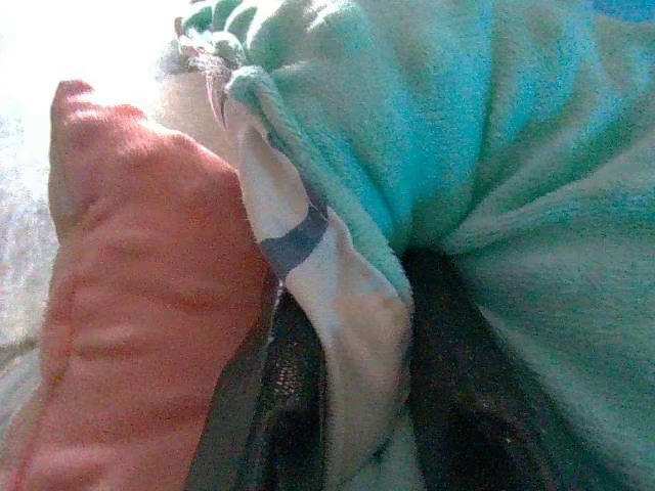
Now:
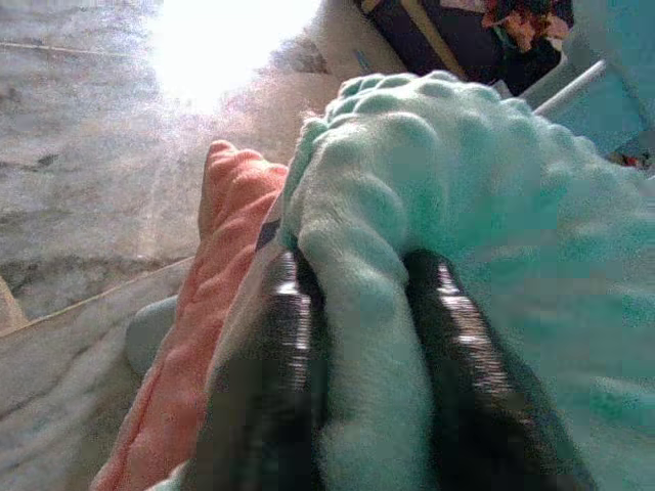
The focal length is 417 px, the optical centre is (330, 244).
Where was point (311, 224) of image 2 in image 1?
moved
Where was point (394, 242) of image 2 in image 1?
moved
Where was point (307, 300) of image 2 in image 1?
moved
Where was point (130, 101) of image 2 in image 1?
out of view
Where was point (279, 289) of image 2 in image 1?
moved
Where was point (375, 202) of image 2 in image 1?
moved
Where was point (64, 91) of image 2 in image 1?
out of view
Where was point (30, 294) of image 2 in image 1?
out of view
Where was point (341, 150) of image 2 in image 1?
moved
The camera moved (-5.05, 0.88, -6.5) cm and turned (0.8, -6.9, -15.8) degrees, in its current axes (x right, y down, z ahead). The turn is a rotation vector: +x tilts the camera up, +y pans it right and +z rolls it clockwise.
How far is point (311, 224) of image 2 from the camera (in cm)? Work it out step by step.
In image 1: it moved, so can't triangulate
Estimated depth ≈ 7.8 cm
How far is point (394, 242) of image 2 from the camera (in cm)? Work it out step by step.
In image 1: it moved, so can't triangulate
Estimated depth ≈ 8.7 cm
